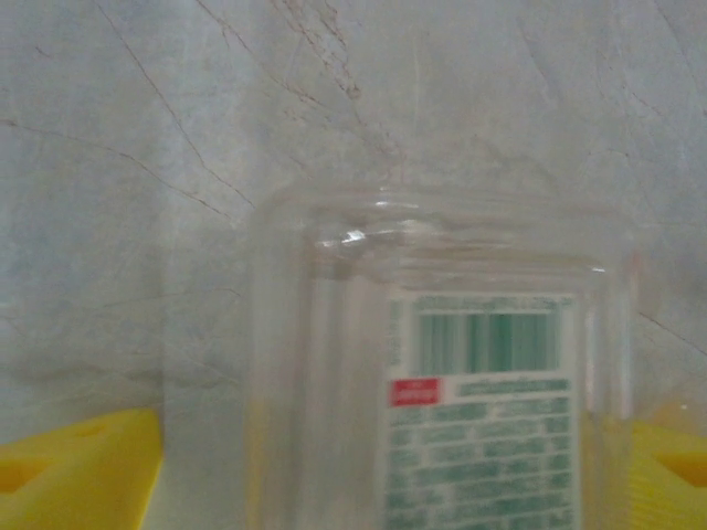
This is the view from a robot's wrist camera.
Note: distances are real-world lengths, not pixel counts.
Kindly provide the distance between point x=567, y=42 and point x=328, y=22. 2.9 inches
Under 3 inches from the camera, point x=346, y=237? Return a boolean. false
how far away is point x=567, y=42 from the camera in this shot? 5.0 inches
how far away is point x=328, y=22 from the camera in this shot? 4.2 inches
